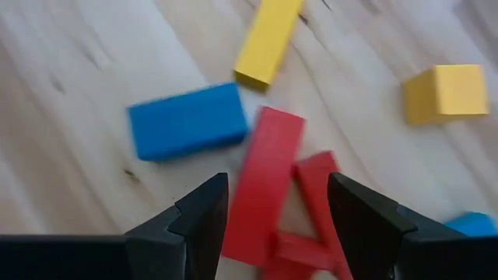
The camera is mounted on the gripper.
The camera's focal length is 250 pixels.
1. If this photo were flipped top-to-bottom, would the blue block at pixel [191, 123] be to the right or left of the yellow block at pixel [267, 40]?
left
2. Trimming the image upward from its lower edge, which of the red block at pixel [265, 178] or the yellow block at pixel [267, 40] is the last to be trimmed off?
the yellow block
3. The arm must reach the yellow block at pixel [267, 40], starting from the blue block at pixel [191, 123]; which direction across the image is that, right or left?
right
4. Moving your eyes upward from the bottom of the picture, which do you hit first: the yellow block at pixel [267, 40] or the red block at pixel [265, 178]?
the red block
